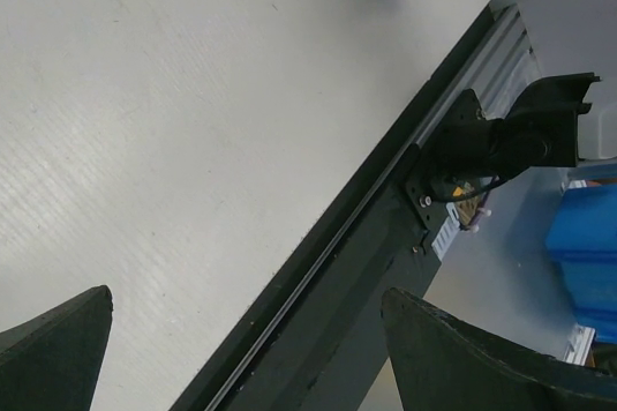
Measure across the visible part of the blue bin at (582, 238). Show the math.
Real size ≈ 23.5 cm
Edges: (581, 188), (581, 323)
Size in pixels = 323 - 188 = 135 px
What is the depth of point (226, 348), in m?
0.36
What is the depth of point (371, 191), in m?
0.47
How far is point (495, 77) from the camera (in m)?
0.62
